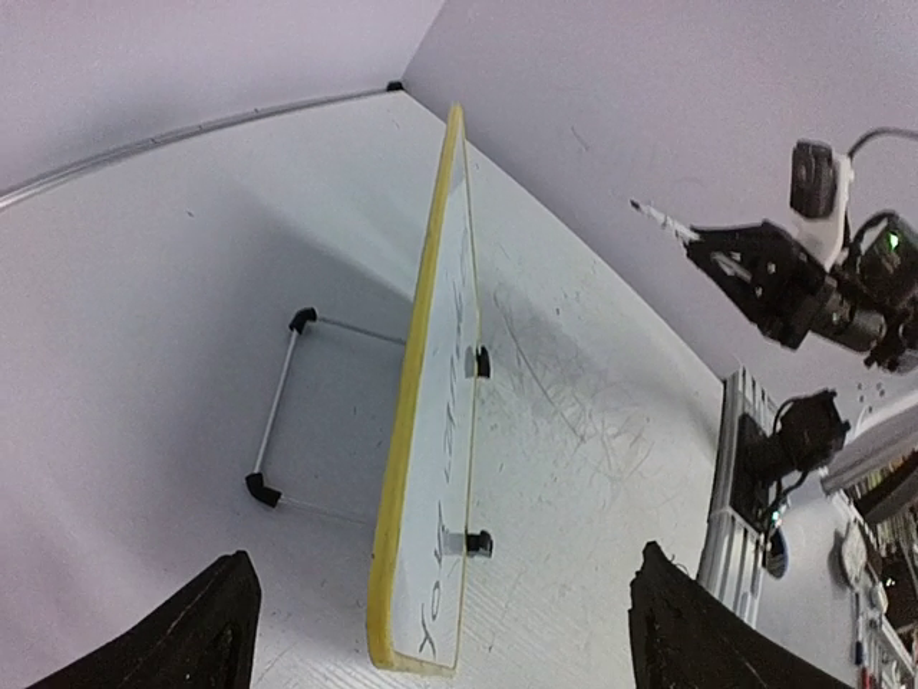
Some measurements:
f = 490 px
(1) The white marker @ x=683, y=233 gets reached by a sideways scan starting at the image centre if the scan goes which way, right or left?
Solution: Right.
(2) In which direction, left or right, would the white marker @ x=683, y=233 travel across the frame if it were brought toward the middle?
Solution: Left.
